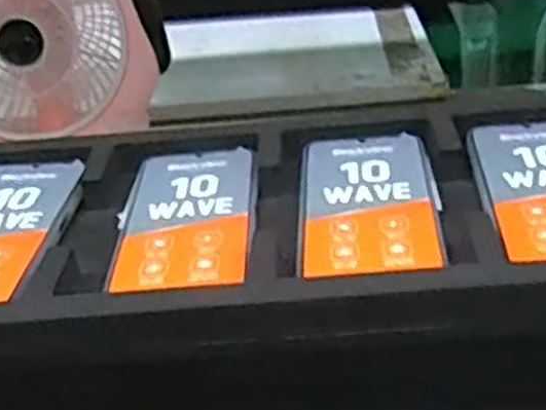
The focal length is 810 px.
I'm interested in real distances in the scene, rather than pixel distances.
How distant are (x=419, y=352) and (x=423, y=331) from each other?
0.02 m

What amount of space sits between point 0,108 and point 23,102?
0.02 meters

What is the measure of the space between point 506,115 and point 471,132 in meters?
0.04

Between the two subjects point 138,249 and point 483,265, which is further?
point 138,249

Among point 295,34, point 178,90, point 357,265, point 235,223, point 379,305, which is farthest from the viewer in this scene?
point 295,34

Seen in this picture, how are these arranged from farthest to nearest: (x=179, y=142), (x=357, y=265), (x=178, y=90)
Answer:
1. (x=178, y=90)
2. (x=179, y=142)
3. (x=357, y=265)

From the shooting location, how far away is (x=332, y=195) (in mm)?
498

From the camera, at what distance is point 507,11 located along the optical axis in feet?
4.37

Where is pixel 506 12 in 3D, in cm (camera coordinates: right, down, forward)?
(37.3, -30.5, 133.2)

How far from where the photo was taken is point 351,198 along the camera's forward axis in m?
0.49

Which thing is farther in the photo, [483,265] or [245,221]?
[245,221]

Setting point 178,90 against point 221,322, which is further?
point 178,90

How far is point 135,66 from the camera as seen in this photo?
2.556ft

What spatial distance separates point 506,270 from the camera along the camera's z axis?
0.40 meters

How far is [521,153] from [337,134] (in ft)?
0.41

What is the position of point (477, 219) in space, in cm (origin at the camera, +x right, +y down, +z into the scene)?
(11.7, 0.8, 46.4)

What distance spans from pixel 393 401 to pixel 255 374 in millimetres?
84

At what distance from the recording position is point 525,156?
0.51 m

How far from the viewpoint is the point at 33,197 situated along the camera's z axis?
0.54 metres

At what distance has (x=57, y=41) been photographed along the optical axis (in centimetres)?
76.9

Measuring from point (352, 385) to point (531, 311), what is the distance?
0.11 meters

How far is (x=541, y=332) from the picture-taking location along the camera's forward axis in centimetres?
40.3

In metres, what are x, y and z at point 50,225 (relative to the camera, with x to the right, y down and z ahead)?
(-0.137, 0.013, 0.505)
